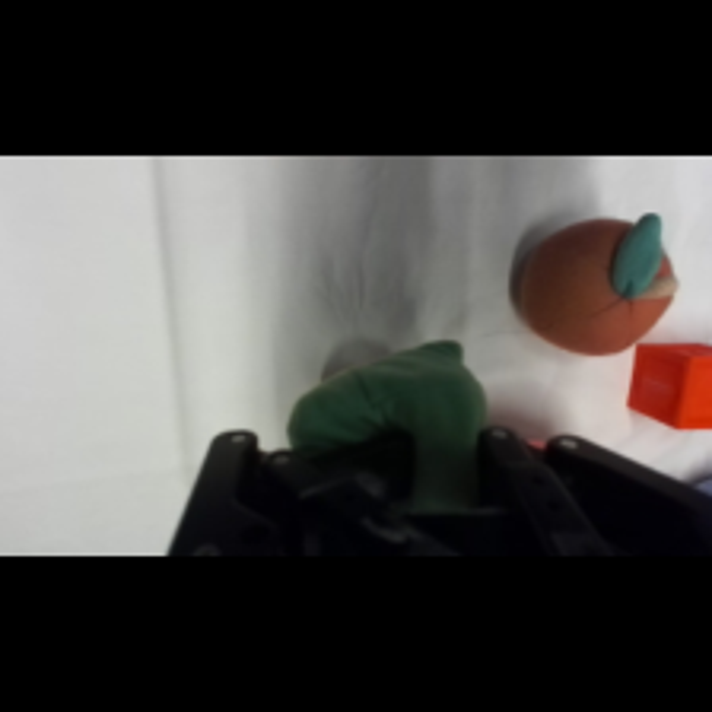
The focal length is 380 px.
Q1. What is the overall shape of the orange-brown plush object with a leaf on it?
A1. Round, like a ball

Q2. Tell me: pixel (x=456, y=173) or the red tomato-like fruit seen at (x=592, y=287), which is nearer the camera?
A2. the red tomato-like fruit seen at (x=592, y=287)

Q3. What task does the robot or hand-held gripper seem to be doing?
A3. It seems to be picking up or putting down a soft green toy on a white surface.

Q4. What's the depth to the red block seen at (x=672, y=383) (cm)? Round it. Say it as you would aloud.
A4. twenty-nine centimetres

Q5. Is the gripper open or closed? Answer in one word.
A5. Open

